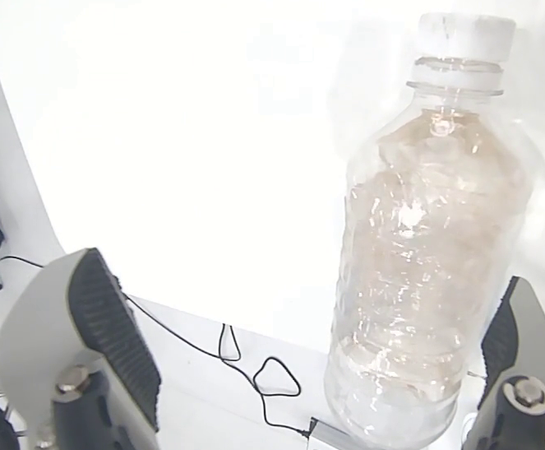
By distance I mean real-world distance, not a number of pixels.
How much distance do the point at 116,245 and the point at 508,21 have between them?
0.970 ft

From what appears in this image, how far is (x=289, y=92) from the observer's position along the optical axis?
0.199 meters

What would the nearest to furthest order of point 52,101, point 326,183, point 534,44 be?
point 534,44, point 326,183, point 52,101

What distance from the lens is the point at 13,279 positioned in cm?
187.6

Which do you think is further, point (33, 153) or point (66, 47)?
point (33, 153)

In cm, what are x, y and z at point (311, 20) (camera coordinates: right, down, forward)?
(1.7, -9.0, 18.0)

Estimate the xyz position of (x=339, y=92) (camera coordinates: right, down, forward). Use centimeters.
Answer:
(3.1, -6.1, 18.5)

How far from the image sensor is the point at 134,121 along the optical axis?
10.25 inches

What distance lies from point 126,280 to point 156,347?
128.4cm

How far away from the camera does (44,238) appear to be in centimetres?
161.1

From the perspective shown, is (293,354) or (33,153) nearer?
(33,153)

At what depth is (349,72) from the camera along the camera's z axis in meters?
0.180

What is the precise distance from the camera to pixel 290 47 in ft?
0.622

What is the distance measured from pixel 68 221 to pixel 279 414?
115.0 centimetres

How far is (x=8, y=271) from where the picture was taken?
1869 mm

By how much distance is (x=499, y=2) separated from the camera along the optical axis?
141 mm

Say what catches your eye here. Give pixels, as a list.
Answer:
- clear plastic bottle [433,235]

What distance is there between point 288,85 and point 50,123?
0.663ft
